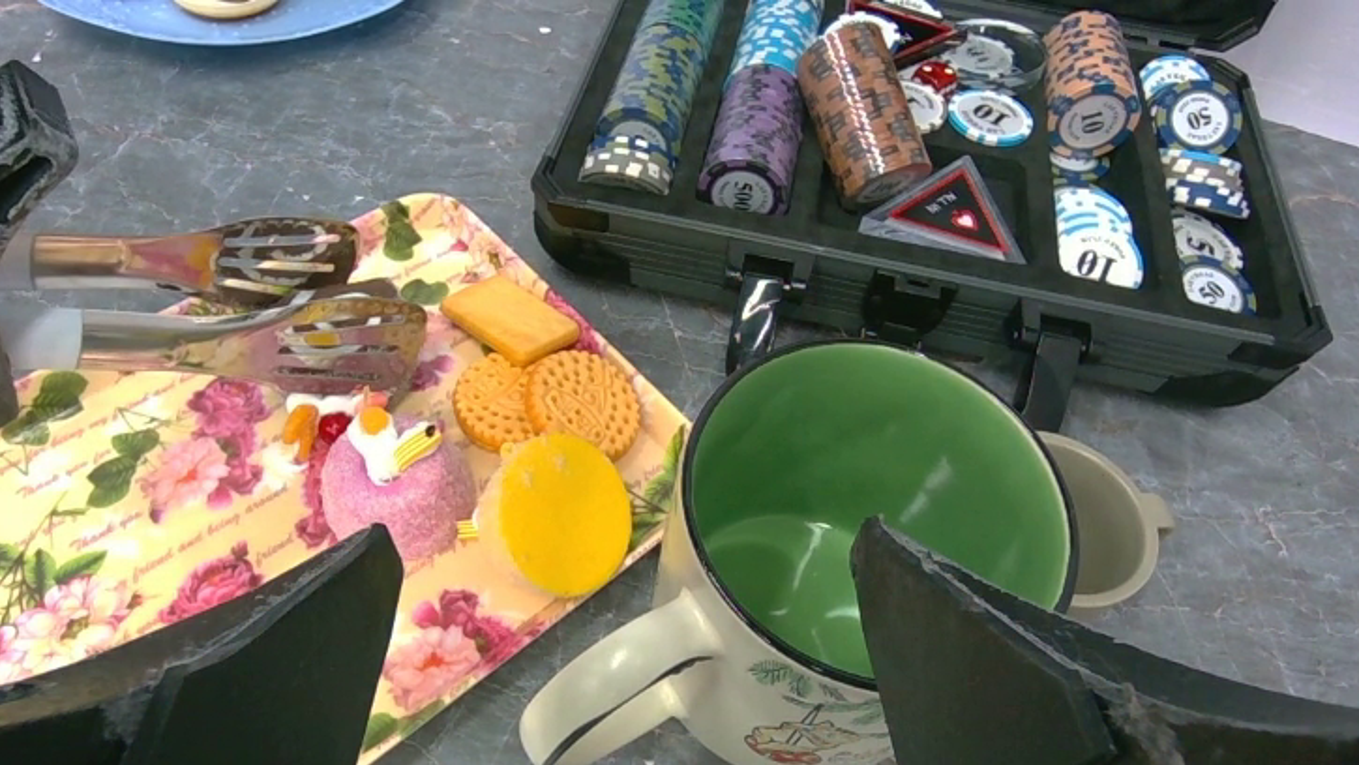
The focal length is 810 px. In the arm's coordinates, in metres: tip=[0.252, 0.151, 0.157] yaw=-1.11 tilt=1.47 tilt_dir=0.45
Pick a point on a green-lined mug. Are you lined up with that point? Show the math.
Green-lined mug: at (850, 430)
Going straight down, the gripper lands at: (614, 647)
Error right in the image ≈ 0.074 m
Error up in the image ≈ 0.079 m
Image right, in the arm's axes = (cos(yaw), sin(yaw)) = (cos(-1.11), sin(-1.11)) = (0.445, -0.896)
Image up, in the arm's axes = (-sin(yaw), cos(yaw)) = (0.896, 0.445)
Move = error right × image right + error up × image up = 0.074 × (0.445, -0.896) + 0.079 × (0.896, 0.445) = (0.104, -0.031) m
Target = tip + move = (0.252, 0.151) + (0.104, -0.031) = (0.356, 0.120) m
Distance to move = √(0.104² + (-0.031)²) = 0.109 m
Lined up (within 0.02 m)? 0.109 ≥ 0.02, so no
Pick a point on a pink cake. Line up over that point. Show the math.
Pink cake: at (424, 501)
Going straight down, the gripper lands at: (614, 647)
Error right in the image ≈ -0.065 m
Error up in the image ≈ 0.074 m
Image right, in the arm's axes = (cos(yaw), sin(yaw)) = (cos(-1.11), sin(-1.11)) = (0.445, -0.896)
Image up, in the arm's axes = (-sin(yaw), cos(yaw)) = (0.896, 0.445)
Move = error right × image right + error up × image up = -0.065 × (0.445, -0.896) + 0.074 × (0.896, 0.445) = (0.037, 0.091) m
Target = tip + move = (0.252, 0.151) + (0.037, 0.091) = (0.289, 0.242) m
Distance to move = √(0.037² + 0.091²) = 0.098 m
Lined up before the move (within 0.02 m)? 0.098 ≥ 0.02, so no
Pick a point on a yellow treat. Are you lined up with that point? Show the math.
Yellow treat: at (495, 310)
Going straight down, the gripper lands at: (614, 647)
Error right in the image ≈ -0.050 m
Error up in the image ≈ 0.173 m
Image right, in the arm's axes = (cos(yaw), sin(yaw)) = (cos(-1.11), sin(-1.11)) = (0.445, -0.896)
Image up, in the arm's axes = (-sin(yaw), cos(yaw)) = (0.896, 0.445)
Move = error right × image right + error up × image up = -0.050 × (0.445, -0.896) + 0.173 × (0.896, 0.445) = (0.133, 0.122) m
Target = tip + move = (0.252, 0.151) + (0.133, 0.122) = (0.385, 0.273) m
Distance to move = √(0.133² + 0.122²) = 0.180 m
Lined up (within 0.02 m)? 0.180 ≥ 0.02, so no
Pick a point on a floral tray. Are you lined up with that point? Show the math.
Floral tray: at (44, 539)
Going straight down, the gripper lands at: (614, 647)
Error right in the image ≈ -0.208 m
Error up in the image ≈ 0.069 m
Image right, in the arm's axes = (cos(yaw), sin(yaw)) = (cos(-1.11), sin(-1.11)) = (0.445, -0.896)
Image up, in the arm's axes = (-sin(yaw), cos(yaw)) = (0.896, 0.445)
Move = error right × image right + error up × image up = -0.208 × (0.445, -0.896) + 0.069 × (0.896, 0.445) = (-0.031, 0.217) m
Target = tip + move = (0.252, 0.151) + (-0.031, 0.217) = (0.221, 0.368) m
Distance to move = √((-0.031)² + 0.217²) = 0.219 m
Lined up (within 0.02 m)? 0.219 ≥ 0.02, so no
